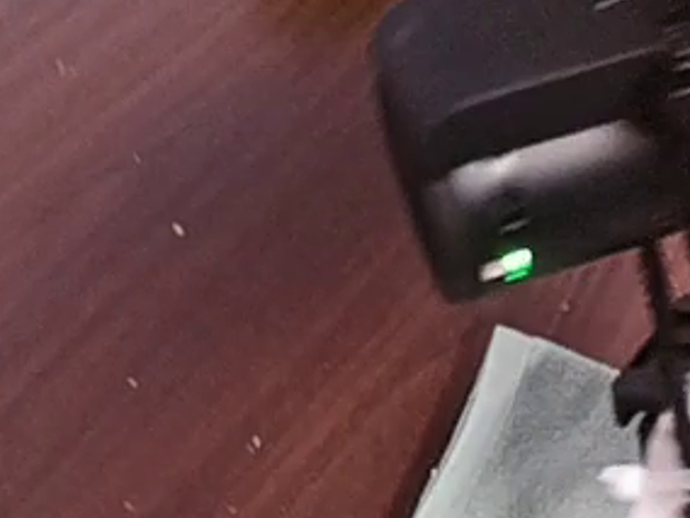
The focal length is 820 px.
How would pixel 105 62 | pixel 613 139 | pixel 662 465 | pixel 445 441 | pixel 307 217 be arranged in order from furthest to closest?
1. pixel 105 62
2. pixel 307 217
3. pixel 445 441
4. pixel 662 465
5. pixel 613 139

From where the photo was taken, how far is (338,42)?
447 mm

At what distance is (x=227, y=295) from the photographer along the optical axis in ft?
1.14

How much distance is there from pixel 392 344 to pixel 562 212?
0.18m

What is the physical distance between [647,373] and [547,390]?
0.10m

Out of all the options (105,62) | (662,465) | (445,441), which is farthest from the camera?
(105,62)

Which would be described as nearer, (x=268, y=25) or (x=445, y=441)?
(x=445, y=441)

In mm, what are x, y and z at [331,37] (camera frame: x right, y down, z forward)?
(-8, -125, 451)

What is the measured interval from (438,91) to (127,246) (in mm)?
250

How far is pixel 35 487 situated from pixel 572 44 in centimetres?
25.7

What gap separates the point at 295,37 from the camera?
451 mm

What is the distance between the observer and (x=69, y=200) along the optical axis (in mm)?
383

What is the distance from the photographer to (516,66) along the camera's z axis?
142 millimetres

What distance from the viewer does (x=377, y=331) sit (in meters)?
0.34

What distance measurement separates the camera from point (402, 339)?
1.090 feet

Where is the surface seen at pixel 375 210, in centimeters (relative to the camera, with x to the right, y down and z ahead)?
(1.4, -2.2, 37.3)

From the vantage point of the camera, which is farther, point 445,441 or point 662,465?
point 445,441

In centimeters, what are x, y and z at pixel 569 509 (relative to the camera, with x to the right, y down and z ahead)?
(8.4, 9.2, 28.6)

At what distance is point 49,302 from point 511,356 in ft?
0.66

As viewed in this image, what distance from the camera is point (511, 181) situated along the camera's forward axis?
14.9 cm

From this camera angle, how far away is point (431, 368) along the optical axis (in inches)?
12.73

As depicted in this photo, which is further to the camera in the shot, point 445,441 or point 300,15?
point 300,15

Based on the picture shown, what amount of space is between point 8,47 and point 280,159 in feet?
0.67
